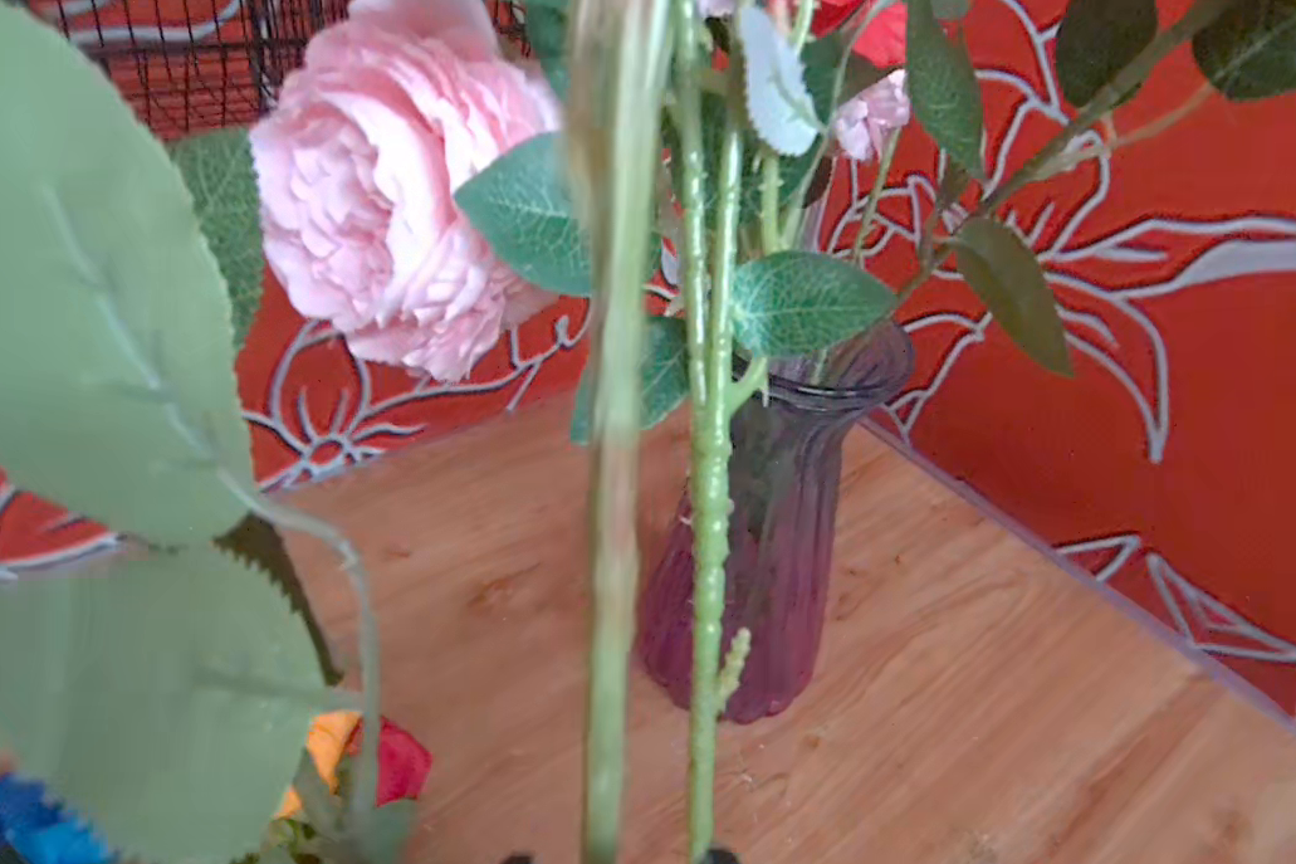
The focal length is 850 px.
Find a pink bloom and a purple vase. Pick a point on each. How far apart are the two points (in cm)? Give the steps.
Pink bloom: at (402, 107), depth: about 15.8 cm
Purple vase: at (830, 390), depth: about 38.5 cm
Offset across the image: about 14.5 cm
Depth offset = 38.5 - 15.8 = 22.7 cm
Distance = sqrt(offset across the image^2 + depth offset^2) = sqrt(14.5^2 + 22.7^2) = 26.9 cm
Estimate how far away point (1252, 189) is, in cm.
53.4
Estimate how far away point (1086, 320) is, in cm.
63.8
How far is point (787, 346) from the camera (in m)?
0.168
